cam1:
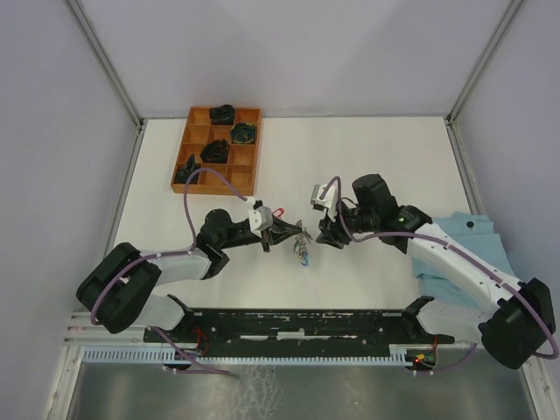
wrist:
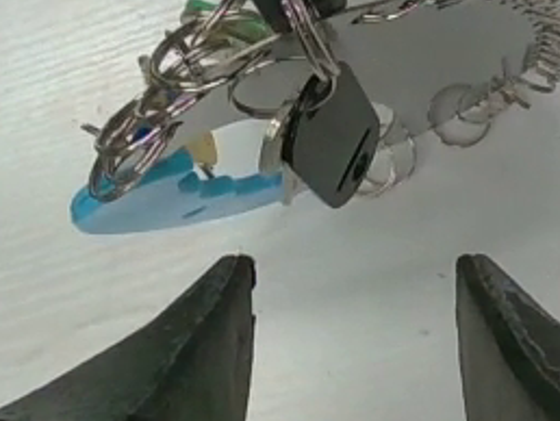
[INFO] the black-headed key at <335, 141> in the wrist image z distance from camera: 16.3 centimeters
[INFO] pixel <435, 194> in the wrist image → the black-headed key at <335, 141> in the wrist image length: 14.2 centimeters
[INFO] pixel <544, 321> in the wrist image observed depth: 10.6 centimeters
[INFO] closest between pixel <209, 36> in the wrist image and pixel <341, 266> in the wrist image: pixel <209, 36> in the wrist image
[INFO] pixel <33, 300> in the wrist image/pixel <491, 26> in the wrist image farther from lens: pixel <33, 300> in the wrist image
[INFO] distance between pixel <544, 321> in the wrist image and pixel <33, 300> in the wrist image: 24.2 centimeters
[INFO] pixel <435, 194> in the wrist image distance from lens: 29.8 centimeters
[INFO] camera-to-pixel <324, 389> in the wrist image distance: 30.2 centimeters
